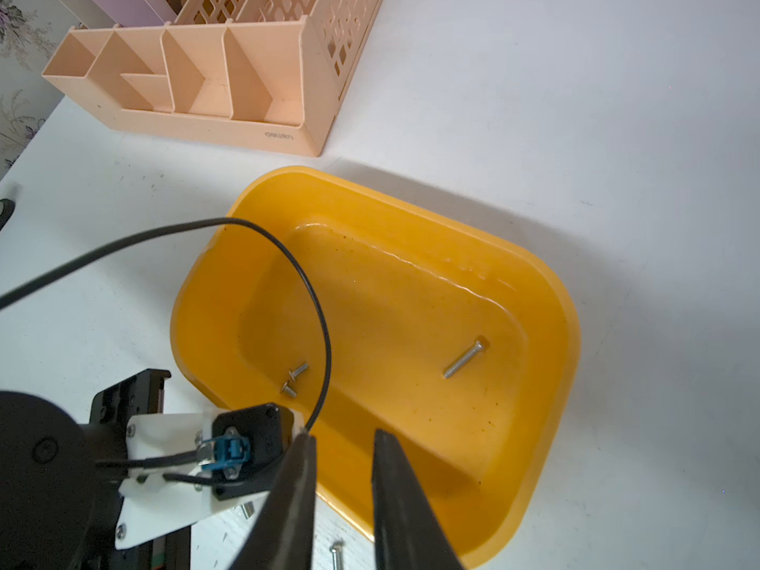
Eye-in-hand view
Question: Need to align with the peach slatted file organizer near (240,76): what's my horizontal and vertical correction?
1. left: 9.6 centimeters, then down: 7.2 centimeters 2. right: 9.6 centimeters, then up: 7.2 centimeters 3. left: 9.6 centimeters, then up: 7.2 centimeters 4. right: 9.6 centimeters, then down: 7.2 centimeters
Answer: 3. left: 9.6 centimeters, then up: 7.2 centimeters

Question: Distance the end effector must still advance to come level with the peach slatted file organizer?
1. 32.1 centimeters 2. 63.1 centimeters 3. 16.4 centimeters
Answer: 1. 32.1 centimeters

